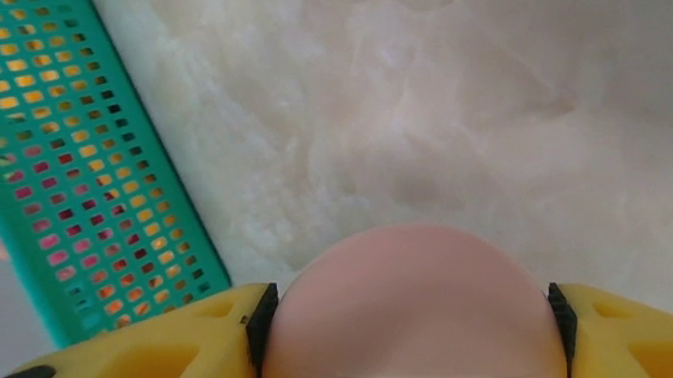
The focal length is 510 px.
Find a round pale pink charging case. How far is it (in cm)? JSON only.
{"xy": [413, 324], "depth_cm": 7.2}
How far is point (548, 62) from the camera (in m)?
0.126
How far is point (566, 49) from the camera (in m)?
0.122
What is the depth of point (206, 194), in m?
0.340
